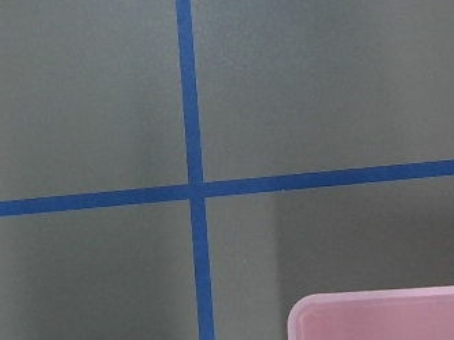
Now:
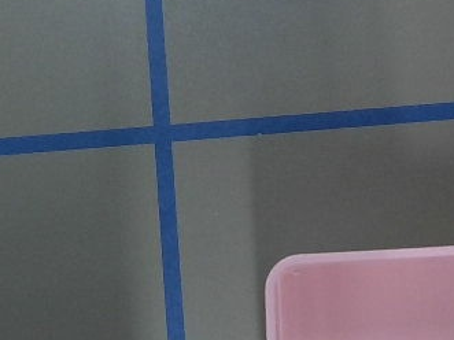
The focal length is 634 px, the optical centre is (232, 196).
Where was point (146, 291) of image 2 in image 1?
[182, 331]
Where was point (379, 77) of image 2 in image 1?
[388, 138]
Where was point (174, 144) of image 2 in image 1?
[207, 200]
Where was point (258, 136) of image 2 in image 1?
[281, 191]
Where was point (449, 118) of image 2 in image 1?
[452, 174]
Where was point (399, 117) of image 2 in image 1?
[407, 173]
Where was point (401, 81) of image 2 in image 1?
[408, 141]
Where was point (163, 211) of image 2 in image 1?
[198, 259]
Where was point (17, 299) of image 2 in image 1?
[68, 339]
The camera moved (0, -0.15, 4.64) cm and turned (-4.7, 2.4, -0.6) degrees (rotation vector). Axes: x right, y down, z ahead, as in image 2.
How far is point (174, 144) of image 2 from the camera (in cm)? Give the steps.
Same point in image 1: (207, 200)
Lens distortion: small
With the camera's turn undone = (207, 200) rotated by (4.7, -2.4, 0.6) degrees = (180, 147)
Shift in x = 180 - 174 = 6 px, too small to triangulate
Depth by eye ≈ 37.1 cm
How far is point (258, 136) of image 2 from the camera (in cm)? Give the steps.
Same point in image 1: (281, 191)
Lens distortion: small
With the camera's turn undone = (281, 191) rotated by (4.7, -2.4, 0.6) degrees = (255, 139)
Shift in x = 255 - 258 = -3 px, too small to triangulate
Depth by eye ≈ 37.0 cm
